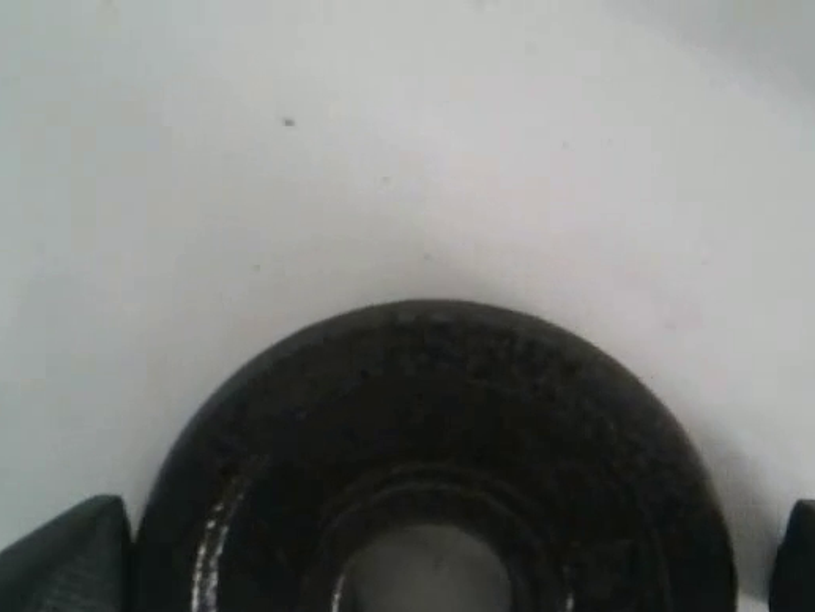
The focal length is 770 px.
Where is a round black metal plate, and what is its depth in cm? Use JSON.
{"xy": [476, 418], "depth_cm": 11.4}
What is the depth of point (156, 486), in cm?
11.7
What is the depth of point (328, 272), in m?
0.128
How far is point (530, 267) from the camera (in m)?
0.127
